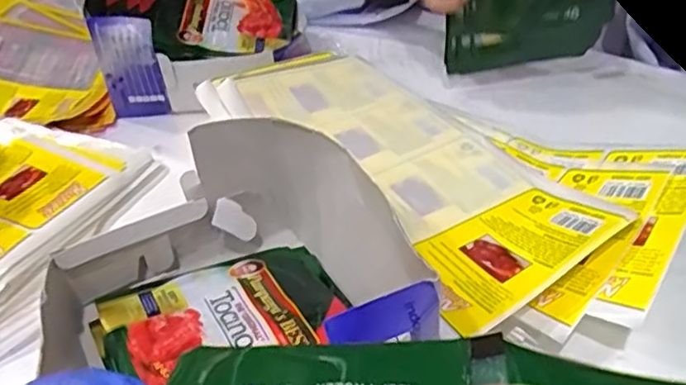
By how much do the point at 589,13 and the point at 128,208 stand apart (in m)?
0.483

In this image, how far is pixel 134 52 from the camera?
2.032ft

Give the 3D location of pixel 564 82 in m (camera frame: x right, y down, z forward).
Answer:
(0.237, -0.118, 0.691)

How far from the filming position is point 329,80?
0.632 meters

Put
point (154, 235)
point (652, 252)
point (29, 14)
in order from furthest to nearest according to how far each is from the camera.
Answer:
point (29, 14) > point (154, 235) > point (652, 252)

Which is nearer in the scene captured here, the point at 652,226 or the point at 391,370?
the point at 391,370

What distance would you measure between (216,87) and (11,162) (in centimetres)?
18.8

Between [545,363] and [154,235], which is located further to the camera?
[154,235]

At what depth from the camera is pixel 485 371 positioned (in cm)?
16.7

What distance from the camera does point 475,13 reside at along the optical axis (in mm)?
638

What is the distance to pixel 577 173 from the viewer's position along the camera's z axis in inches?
19.94

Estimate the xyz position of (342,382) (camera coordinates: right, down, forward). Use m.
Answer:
(0.000, 0.050, 0.170)

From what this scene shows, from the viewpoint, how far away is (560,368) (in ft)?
0.563

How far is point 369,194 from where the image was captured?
0.397 metres

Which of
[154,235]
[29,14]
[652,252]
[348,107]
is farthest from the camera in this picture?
[29,14]

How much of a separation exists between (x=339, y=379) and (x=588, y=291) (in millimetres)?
286

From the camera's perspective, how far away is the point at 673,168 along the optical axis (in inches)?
17.72

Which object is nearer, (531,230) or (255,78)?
(531,230)

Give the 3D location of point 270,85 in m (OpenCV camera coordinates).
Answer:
(-0.068, -0.101, 0.613)

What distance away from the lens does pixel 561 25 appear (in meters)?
0.655

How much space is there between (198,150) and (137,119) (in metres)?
0.247

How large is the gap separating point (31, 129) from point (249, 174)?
251 millimetres

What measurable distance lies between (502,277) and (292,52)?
1.191 ft
